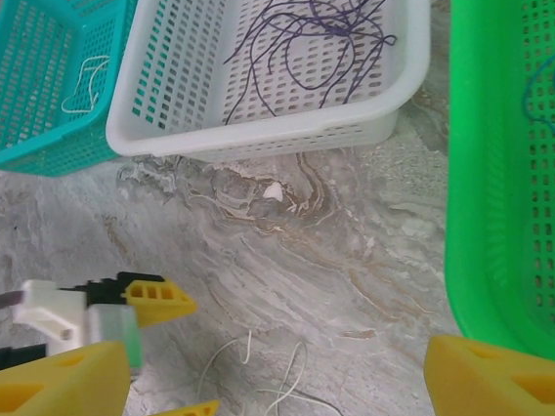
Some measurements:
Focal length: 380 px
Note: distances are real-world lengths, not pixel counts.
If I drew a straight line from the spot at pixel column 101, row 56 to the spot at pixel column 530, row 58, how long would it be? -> ~549 millimetres.
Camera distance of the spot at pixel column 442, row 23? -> ~343 millimetres.
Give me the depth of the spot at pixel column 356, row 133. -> ~292 millimetres.
